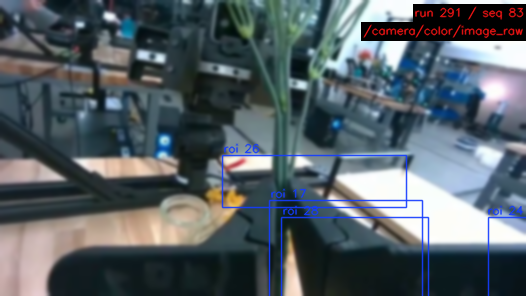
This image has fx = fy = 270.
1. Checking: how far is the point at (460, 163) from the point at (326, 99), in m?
About 2.237 meters
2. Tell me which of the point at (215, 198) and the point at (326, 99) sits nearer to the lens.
The point at (215, 198)
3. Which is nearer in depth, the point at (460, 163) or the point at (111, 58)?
The point at (111, 58)
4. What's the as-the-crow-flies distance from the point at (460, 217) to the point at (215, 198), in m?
About 0.389 meters
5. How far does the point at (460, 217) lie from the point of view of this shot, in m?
About 0.365 meters
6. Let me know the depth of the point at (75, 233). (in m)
About 0.369 meters
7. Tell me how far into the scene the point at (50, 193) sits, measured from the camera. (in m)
About 0.404 meters
